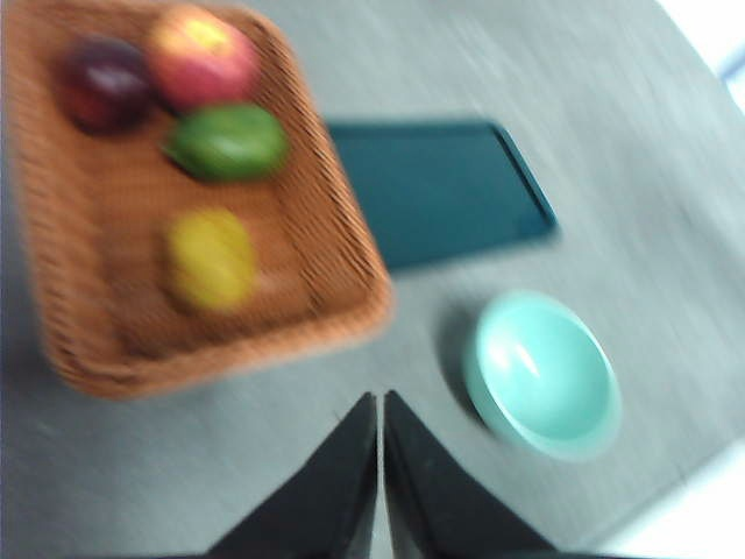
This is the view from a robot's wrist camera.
### What offset, measured in the gripper's frame, separates the fingertips from the green fruit at pixel [231, 142]? Give it in cm.
left by 10.5, then up by 3.2, then forward by 27.2

### whats the distance gripper tips -> the brown woven wicker basket at pixel [99, 197]
Give it in cm. Just the number.
31.6

### How far forward must the end effector still travel before its fingertips draw level with the dark purple round fruit at pixel [105, 80]? Give it in cm. Just the number.
26.0

### In which lateral direction, left or right, does the dark purple round fruit at pixel [105, 80] sit relative to the gripper?
left

### Estimate how much forward motion is left before the fingertips come level with the red apple at pixel [203, 61]. Give it in cm. Just the number.
29.2

### Along the gripper's own up/down axis, how far is the red apple at pixel [203, 61] from the gripper's pointing line? Give it in cm.
up by 8.4

